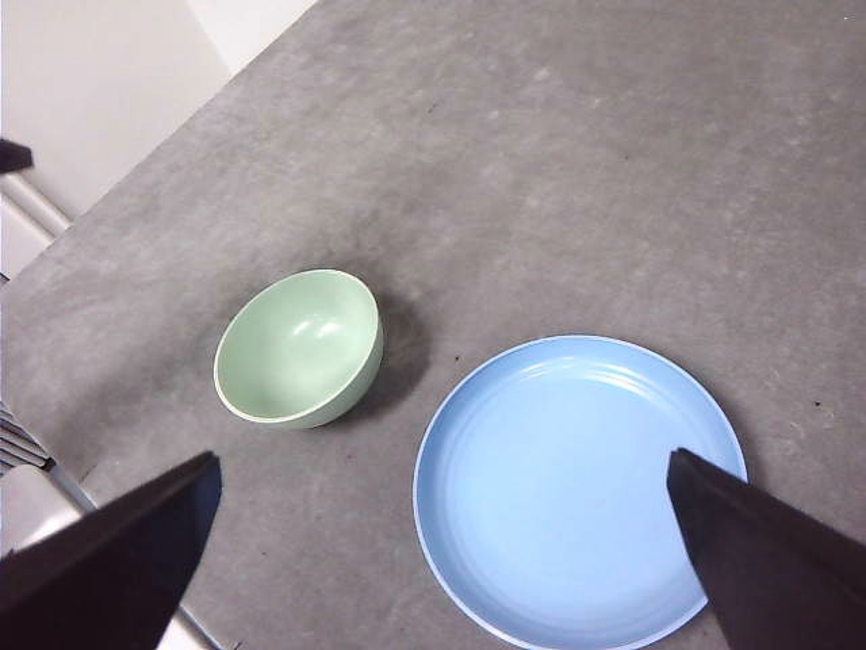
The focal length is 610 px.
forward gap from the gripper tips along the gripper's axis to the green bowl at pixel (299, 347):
37 cm
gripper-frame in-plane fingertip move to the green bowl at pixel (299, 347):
Left 12 cm, down 14 cm
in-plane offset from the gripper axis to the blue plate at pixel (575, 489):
Right 8 cm, down 17 cm
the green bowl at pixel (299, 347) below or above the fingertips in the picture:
Above
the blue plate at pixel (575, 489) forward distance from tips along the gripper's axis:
22 cm
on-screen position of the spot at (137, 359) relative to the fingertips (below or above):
Above
